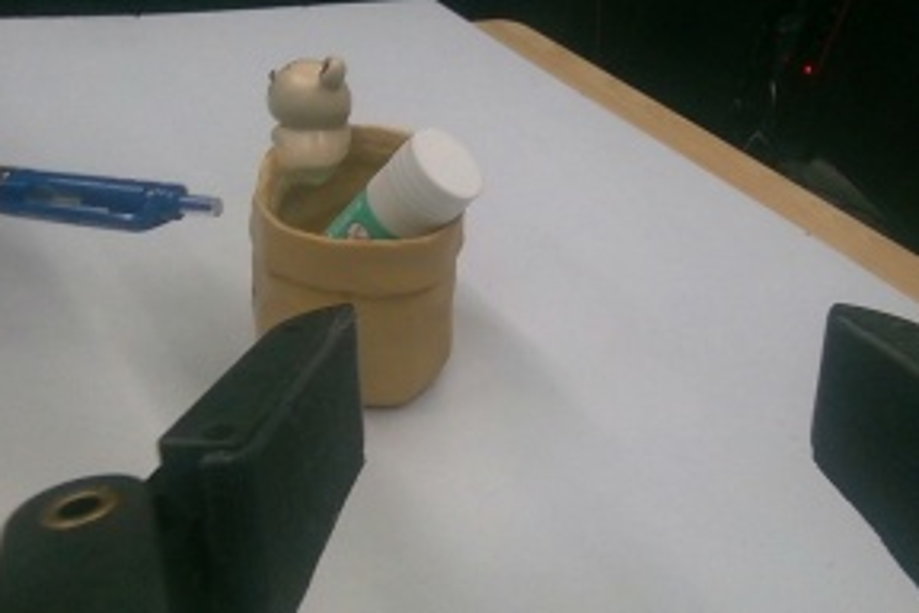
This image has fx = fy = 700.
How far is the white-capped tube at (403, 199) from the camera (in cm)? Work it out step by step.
Real size ≈ 2.4 cm
Opposite edges: (376, 172), (432, 228)
Size in pixels = √((432 − 376)² + (228 − 172)²) = 79 px
Depth = focal length × real size ÷ size in pixels = 700 × 2.4 ÷ 79 = 21.3 cm
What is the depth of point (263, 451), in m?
0.07
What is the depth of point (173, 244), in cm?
30.0
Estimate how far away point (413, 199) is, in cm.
20.1
